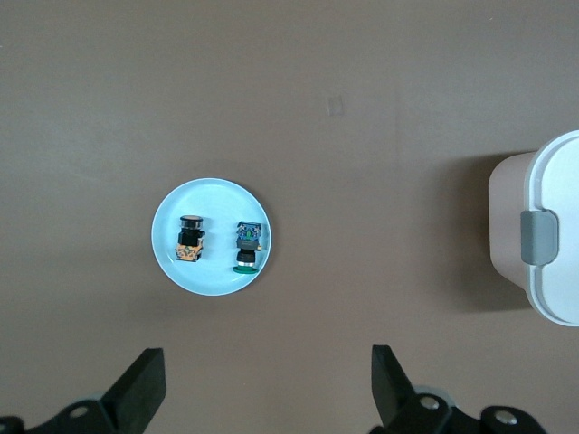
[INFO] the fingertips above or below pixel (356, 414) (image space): above
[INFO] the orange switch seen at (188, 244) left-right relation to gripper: left
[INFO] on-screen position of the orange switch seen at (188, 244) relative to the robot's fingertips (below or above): above
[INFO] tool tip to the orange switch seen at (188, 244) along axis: 36 cm
